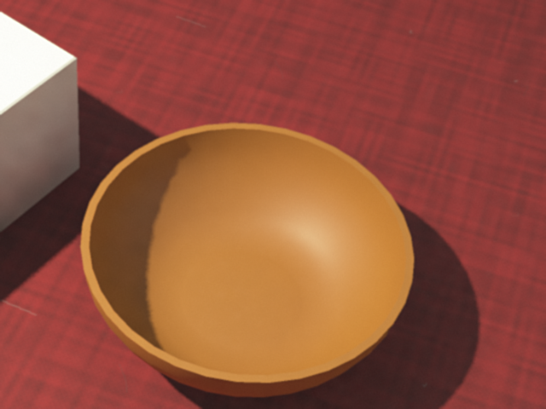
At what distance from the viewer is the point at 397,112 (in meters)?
0.573

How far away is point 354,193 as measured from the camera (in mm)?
497

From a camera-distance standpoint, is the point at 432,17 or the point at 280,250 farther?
the point at 432,17

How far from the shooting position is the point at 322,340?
0.476 m

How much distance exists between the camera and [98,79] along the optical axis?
0.568 m

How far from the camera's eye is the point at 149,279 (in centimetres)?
48.7

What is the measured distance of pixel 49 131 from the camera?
0.494 meters

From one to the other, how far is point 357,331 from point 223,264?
65 mm

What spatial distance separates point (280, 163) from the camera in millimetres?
508

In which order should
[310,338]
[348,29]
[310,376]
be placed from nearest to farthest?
[310,376] → [310,338] → [348,29]

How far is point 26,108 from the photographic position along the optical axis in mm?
471

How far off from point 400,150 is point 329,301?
0.099 m

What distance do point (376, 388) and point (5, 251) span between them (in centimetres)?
15.9

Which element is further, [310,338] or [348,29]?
[348,29]

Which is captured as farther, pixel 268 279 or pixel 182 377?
pixel 268 279

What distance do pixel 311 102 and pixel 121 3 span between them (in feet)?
0.365

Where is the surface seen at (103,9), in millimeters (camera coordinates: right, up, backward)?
(-83, 95, -600)

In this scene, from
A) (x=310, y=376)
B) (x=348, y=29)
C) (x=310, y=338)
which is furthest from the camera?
(x=348, y=29)

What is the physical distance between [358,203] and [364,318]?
0.050m

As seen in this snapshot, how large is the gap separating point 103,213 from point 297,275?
83 millimetres

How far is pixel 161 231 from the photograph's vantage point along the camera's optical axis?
49.9cm

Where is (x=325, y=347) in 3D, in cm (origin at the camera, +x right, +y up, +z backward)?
(2.0, -5.5, -47.1)

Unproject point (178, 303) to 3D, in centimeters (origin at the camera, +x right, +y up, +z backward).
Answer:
(-3.7, -3.9, -48.3)
